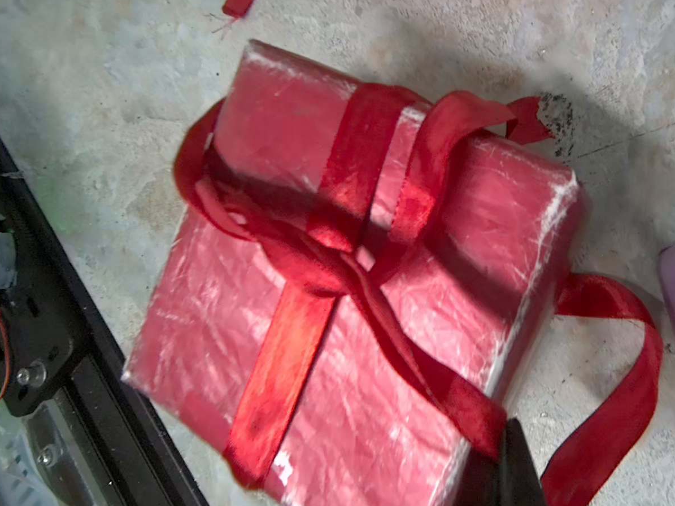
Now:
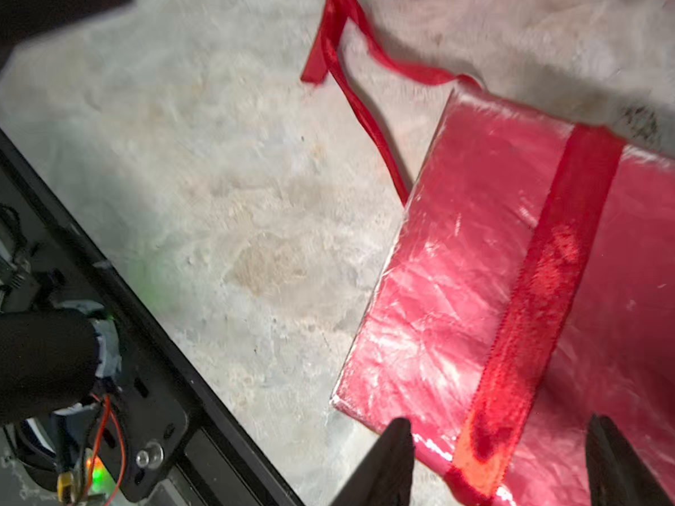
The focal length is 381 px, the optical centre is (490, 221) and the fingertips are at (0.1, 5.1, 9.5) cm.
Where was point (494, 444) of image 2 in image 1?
[266, 424]
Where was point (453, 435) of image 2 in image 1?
[231, 413]
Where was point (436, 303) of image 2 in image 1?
[219, 279]
